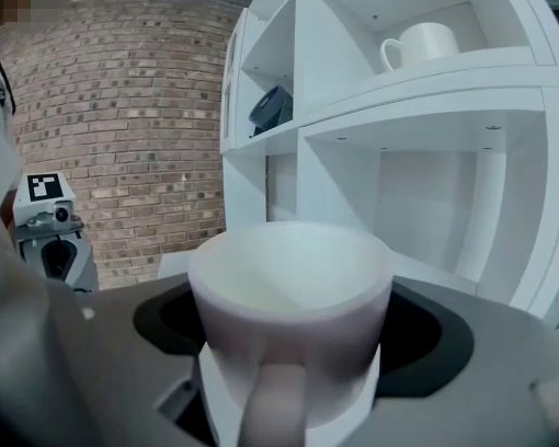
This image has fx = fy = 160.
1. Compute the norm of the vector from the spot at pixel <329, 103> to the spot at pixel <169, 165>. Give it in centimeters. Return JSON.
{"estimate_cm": 95.1}
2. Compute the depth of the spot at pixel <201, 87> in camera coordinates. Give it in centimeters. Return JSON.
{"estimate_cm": 72.9}
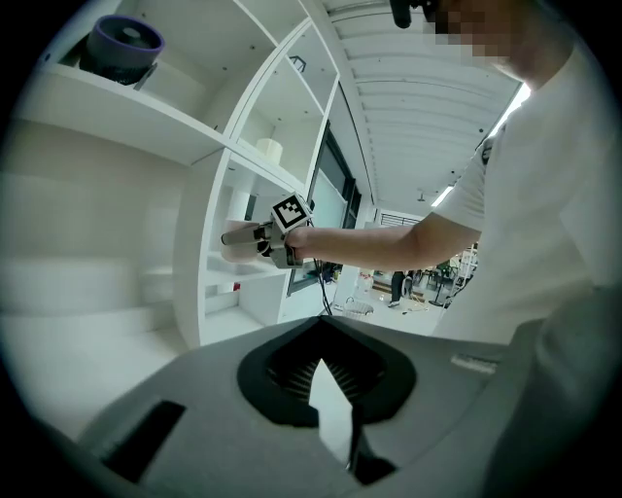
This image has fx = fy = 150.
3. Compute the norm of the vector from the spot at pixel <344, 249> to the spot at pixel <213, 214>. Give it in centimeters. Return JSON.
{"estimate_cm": 26.0}
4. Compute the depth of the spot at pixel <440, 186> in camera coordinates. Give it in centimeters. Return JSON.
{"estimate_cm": 251.9}
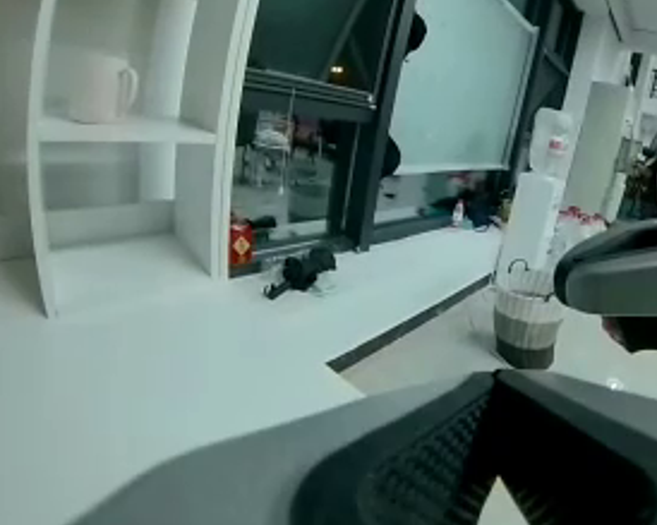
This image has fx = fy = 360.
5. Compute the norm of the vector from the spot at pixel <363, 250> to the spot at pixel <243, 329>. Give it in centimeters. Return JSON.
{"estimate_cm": 129.3}
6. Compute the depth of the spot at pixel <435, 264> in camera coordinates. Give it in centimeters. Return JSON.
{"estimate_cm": 184.4}
